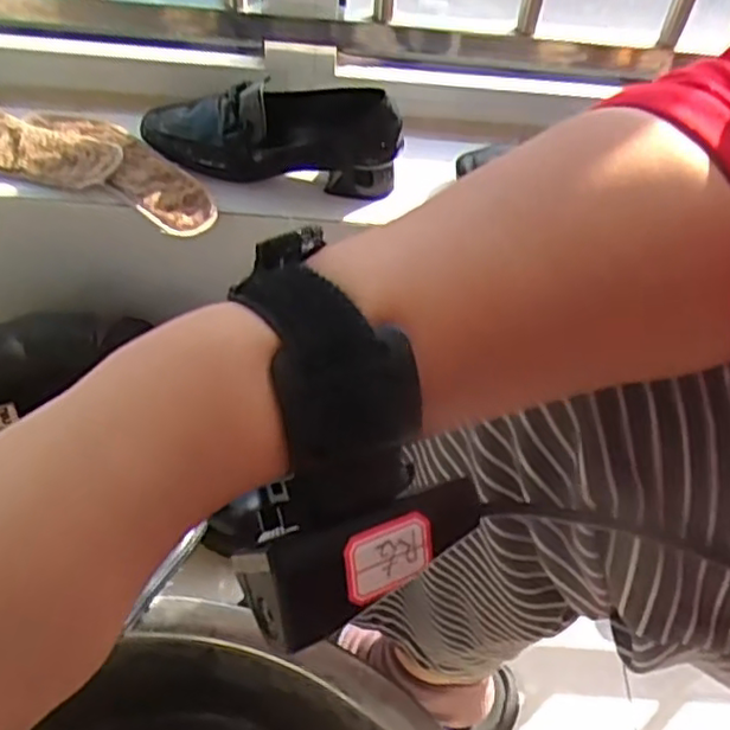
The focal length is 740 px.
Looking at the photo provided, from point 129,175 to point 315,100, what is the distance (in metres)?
0.20

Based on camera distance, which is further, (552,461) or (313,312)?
(552,461)

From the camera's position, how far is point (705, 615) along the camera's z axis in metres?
0.30

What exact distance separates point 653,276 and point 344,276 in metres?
0.09

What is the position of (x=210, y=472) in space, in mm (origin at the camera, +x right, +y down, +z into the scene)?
(-36, 25, 170)

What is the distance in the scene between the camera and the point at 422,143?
77.8 cm

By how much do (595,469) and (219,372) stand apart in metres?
0.16

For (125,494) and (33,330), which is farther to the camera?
(33,330)

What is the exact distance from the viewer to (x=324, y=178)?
740 mm

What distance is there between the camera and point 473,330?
190 mm

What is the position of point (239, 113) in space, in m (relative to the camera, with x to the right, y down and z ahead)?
(-0.120, -0.241, 0.707)

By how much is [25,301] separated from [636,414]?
0.72m

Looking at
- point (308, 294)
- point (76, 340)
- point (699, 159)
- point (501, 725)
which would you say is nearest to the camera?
point (308, 294)

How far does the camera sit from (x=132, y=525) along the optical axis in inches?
6.49

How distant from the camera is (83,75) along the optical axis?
806mm

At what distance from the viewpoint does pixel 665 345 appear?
0.22m

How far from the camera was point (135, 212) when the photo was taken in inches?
27.88

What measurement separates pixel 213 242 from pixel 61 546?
602mm

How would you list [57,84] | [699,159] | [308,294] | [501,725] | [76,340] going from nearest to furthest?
1. [308,294]
2. [699,159]
3. [501,725]
4. [76,340]
5. [57,84]

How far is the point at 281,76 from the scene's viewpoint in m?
0.78

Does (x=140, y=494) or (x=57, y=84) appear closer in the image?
(x=140, y=494)

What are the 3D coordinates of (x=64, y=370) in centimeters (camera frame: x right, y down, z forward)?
(-29.6, 0.5, 72.8)

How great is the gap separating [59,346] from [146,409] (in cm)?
61.4
